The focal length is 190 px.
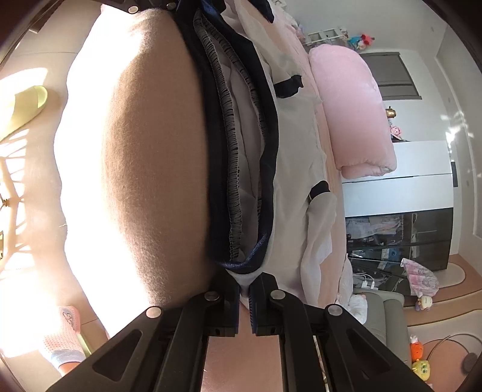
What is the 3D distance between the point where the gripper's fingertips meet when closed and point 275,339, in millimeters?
85

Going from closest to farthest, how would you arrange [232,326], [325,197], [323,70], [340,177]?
[232,326], [325,197], [323,70], [340,177]

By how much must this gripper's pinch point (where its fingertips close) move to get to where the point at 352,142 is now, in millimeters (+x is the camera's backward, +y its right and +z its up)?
(-634, 561, 373)

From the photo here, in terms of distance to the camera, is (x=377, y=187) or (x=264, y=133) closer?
(x=264, y=133)

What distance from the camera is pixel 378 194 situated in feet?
5.443

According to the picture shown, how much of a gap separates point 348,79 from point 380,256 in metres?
1.987

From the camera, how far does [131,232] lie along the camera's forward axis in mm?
65

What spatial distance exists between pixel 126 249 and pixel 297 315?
0.073 m

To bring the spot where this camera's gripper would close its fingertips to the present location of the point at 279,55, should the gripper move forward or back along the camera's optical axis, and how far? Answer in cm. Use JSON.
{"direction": "forward", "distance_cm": 2.4}

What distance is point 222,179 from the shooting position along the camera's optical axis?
0.090 metres

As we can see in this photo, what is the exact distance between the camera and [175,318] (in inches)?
2.41

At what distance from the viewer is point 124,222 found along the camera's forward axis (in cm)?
6.5

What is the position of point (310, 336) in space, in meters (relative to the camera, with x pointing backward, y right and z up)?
(-0.047, 0.023, -0.041)

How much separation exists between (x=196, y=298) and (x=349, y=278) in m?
1.267

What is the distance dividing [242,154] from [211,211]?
3.5cm

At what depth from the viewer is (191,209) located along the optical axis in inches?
3.17

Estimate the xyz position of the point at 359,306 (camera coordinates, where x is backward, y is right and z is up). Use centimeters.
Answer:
(-92.7, 78.3, -64.2)

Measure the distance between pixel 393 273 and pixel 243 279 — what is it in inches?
102.31

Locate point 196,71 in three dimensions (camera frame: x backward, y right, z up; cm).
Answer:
(-8.0, -2.5, 7.7)

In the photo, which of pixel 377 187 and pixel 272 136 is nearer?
pixel 272 136

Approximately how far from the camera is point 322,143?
548 mm

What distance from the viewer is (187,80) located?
0.250 feet

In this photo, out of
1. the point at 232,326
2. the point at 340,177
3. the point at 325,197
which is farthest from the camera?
the point at 340,177

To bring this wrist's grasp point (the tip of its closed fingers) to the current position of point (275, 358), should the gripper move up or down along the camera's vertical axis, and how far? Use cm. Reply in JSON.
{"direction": "down", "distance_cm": 10.2}

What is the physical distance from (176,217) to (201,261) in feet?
0.078

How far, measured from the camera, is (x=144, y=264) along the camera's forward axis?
0.218ft

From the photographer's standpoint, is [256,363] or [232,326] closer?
[232,326]
